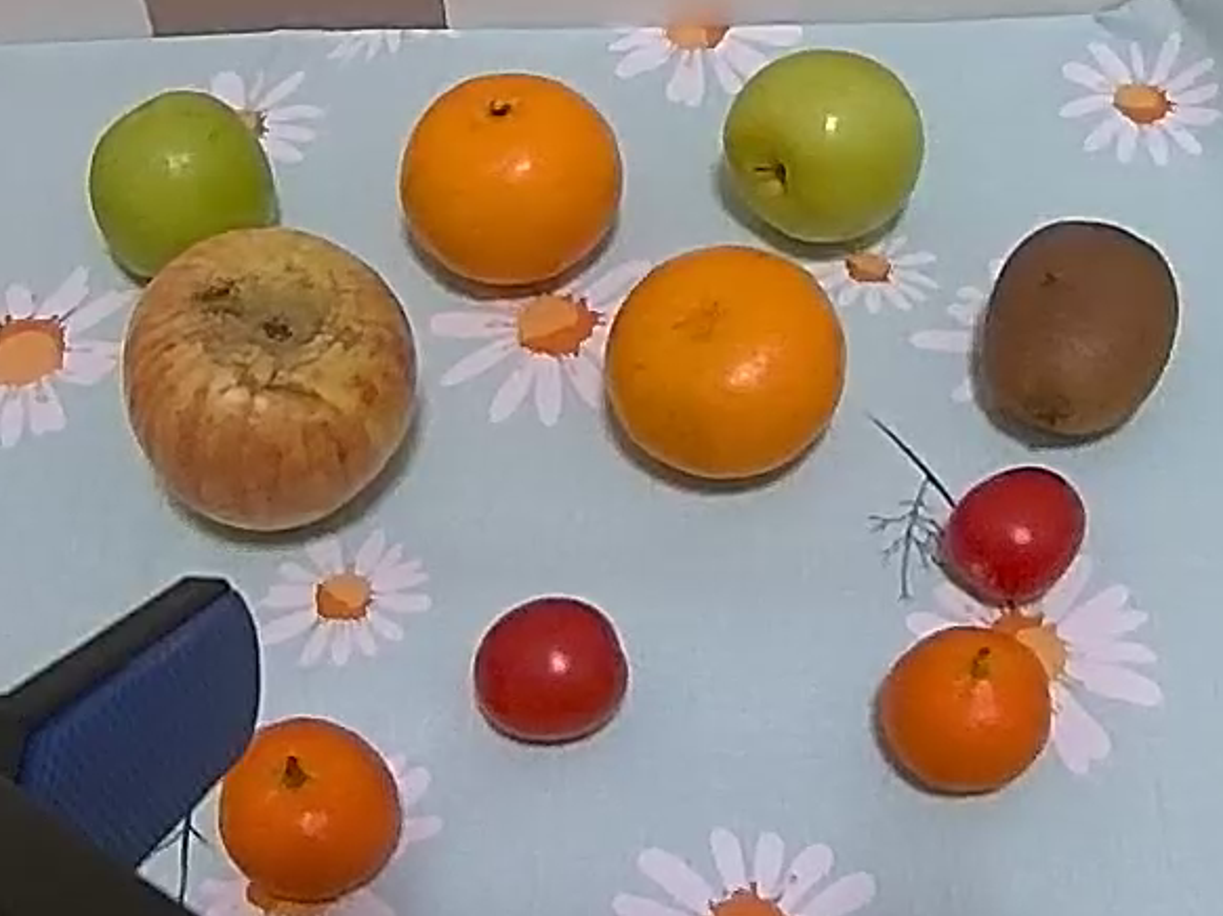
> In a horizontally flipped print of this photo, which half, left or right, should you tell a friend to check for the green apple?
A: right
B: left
A
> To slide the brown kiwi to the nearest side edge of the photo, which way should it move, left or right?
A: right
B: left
A
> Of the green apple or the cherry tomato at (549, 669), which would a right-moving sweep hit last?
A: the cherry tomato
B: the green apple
A
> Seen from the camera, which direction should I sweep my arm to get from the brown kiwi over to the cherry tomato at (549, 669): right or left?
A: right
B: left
B
